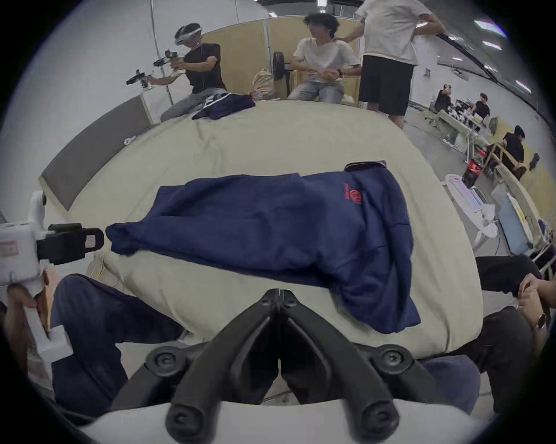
**Question:** Compute the depth of the spot at [312, 113] in camera coordinates. No need to be exact.
**Answer:** approximately 0.65 metres

**Question:** Who's farther from the camera here, the spot at [351, 161] or the spot at [212, 275]?
**Answer:** the spot at [351, 161]

**Question:** Tell me the distance between the camera and the spot at [415, 195]. No need to be exact.
**Answer:** approximately 0.30 metres

